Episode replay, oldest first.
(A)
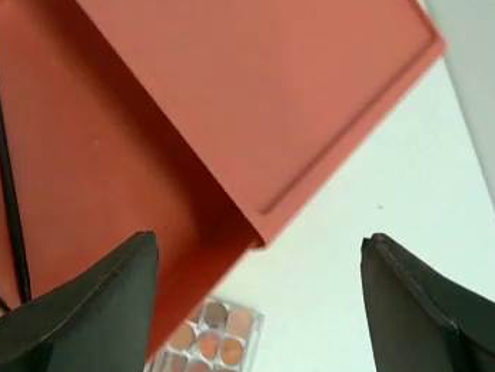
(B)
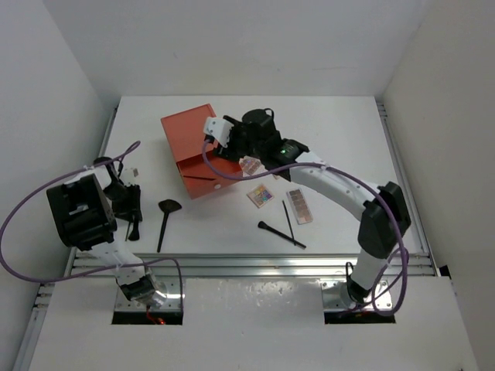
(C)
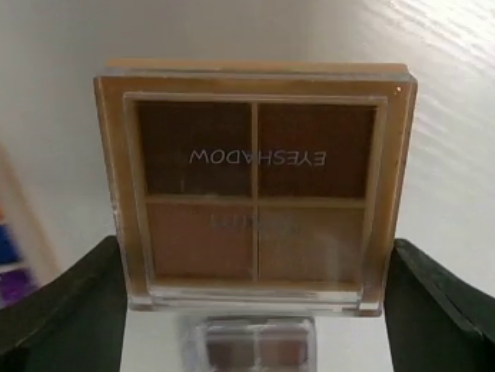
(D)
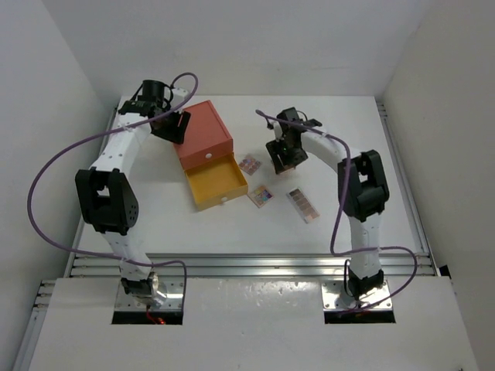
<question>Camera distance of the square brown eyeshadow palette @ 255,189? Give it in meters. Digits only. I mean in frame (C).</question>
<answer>0.13</answer>
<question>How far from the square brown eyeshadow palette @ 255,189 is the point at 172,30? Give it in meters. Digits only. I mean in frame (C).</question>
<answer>0.07</answer>
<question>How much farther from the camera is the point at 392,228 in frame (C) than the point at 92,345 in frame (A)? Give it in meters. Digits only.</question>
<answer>0.04</answer>
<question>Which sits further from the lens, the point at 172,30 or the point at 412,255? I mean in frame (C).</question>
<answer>point at 172,30</answer>
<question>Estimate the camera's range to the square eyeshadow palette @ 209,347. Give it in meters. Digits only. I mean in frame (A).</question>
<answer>0.40</answer>
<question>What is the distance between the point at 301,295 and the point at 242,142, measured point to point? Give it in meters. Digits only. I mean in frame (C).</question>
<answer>0.04</answer>
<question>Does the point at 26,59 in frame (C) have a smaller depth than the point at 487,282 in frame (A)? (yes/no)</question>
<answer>yes</answer>
